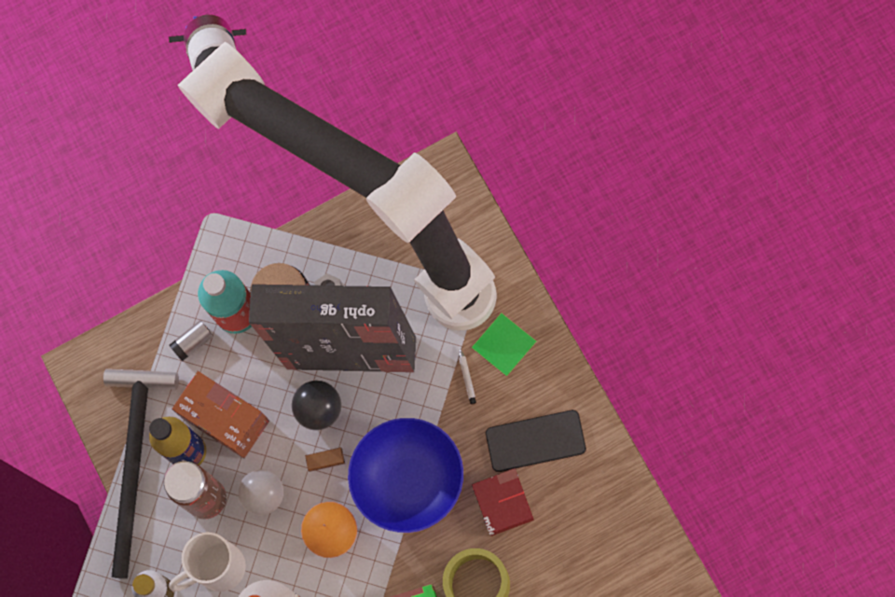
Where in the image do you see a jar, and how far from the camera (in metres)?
[195,490], 2.950 metres

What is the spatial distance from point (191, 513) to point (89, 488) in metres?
1.020

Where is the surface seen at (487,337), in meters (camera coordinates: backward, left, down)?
(-3.115, -0.059, 0.058)

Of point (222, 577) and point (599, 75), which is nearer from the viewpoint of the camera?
point (222, 577)

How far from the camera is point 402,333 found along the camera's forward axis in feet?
9.763

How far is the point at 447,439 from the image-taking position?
303.5cm

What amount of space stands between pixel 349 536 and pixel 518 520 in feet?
0.810

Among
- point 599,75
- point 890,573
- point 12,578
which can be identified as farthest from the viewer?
point 599,75

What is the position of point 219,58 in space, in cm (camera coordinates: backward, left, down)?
(-284.0, 31.2, -32.8)

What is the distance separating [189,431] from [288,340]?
0.687 ft

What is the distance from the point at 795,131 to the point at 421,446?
1.322 meters

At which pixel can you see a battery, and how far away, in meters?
[191,340], 3.133 meters

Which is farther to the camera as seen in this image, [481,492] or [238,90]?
[481,492]

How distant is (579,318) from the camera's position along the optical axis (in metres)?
3.993

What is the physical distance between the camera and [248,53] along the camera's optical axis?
4.212 metres

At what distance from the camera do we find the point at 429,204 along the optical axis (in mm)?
2722

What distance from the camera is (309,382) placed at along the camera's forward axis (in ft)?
10.066

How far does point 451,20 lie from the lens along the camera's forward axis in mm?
4182

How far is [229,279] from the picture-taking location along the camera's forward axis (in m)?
3.047
